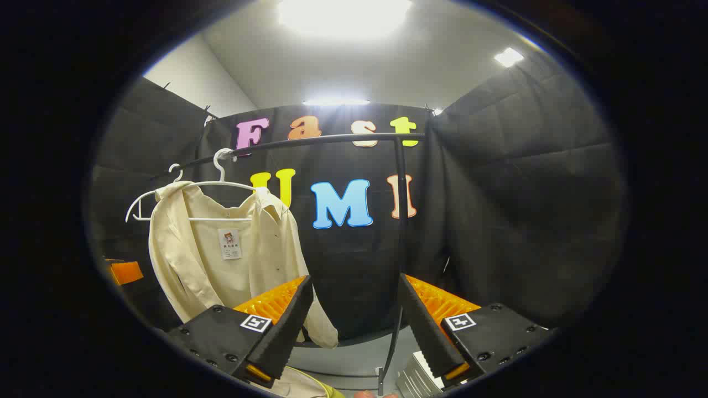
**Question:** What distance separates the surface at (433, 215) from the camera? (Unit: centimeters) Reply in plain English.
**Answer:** The z-distance from the camera to the surface at (433, 215) is 112 centimeters.

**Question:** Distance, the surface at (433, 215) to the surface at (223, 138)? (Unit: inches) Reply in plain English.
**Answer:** Measured in 3D, the distance from the surface at (433, 215) to the surface at (223, 138) is 66 inches.

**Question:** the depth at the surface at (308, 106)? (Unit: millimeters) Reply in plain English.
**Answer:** In this image, the depth of the surface at (308, 106) is roughly 1092 millimeters.

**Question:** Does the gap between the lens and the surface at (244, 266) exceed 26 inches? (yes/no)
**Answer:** No

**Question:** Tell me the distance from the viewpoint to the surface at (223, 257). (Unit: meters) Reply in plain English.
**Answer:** Seen from the camera, the surface at (223, 257) lies at a depth of 0.34 meters.

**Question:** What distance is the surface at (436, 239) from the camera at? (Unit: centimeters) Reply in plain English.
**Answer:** The distance from the camera to the surface at (436, 239) is 112 centimeters.

